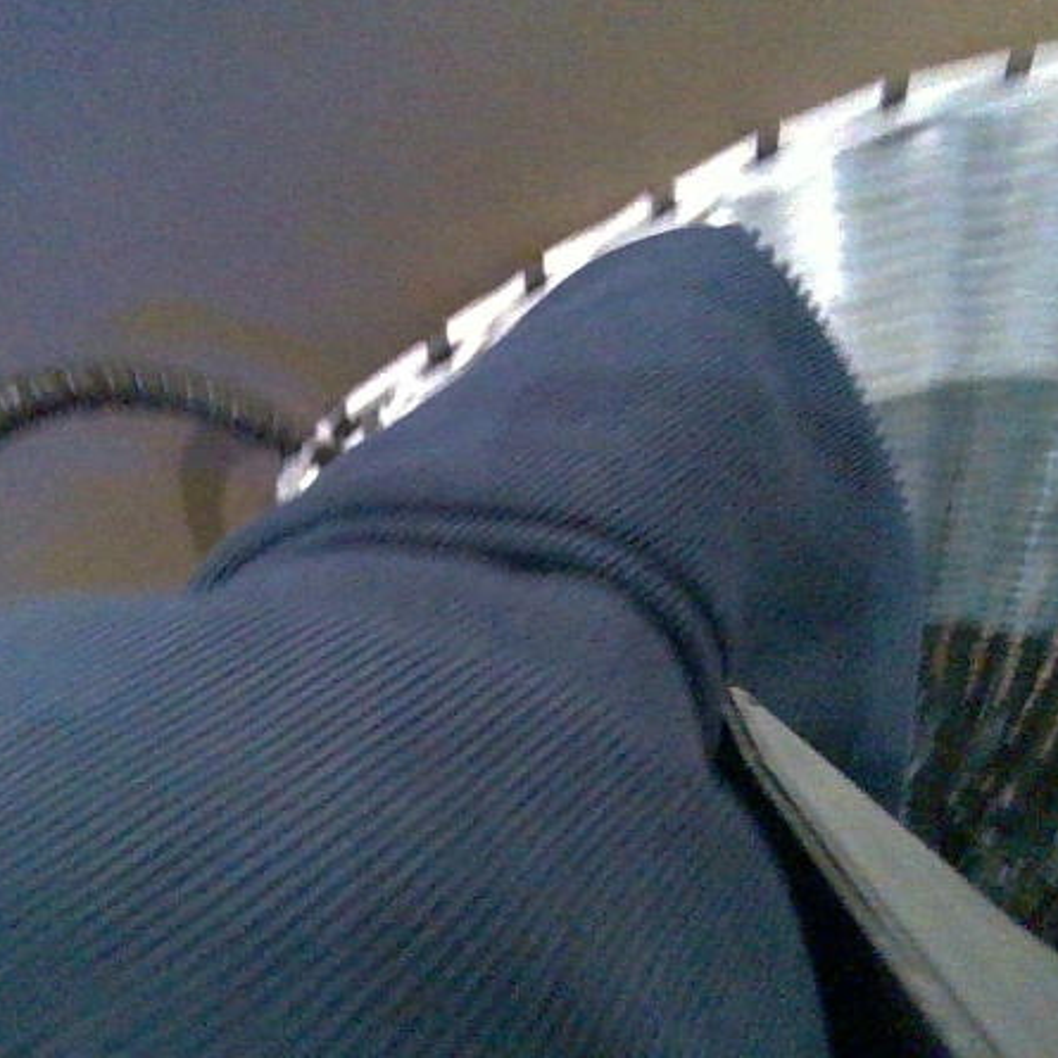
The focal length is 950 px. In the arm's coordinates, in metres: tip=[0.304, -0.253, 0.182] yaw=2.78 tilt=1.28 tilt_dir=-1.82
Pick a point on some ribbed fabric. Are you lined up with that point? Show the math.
Ribbed fabric: pixel (374, 795)
Where the gripper would land, going straight down: (548, 711)
Offset right in the picture ≈ -0.001 m
Offset up in the picture ≈ -0.025 m
Picture right, in the arm's axes = (cos(yaw), sin(yaw)) = (cos(2.78), sin(2.78)) = (-0.935, 0.354)
Picture up, in the arm's axes = (-sin(yaw), cos(yaw)) = (-0.354, -0.935)
Move = offset right × picture right + offset up × picture up = -0.001 × (-0.935, 0.354) + (-0.025) × (-0.354, -0.935) = (0.010, 0.023) m
Target = tip + move = (0.304, -0.253) + (0.010, 0.023) = (0.314, -0.230) m
Length of the move = √(0.010² + 0.023²) = 0.025 m
Lined up (within 0.02 m)? 0.025 ≥ 0.02, so no
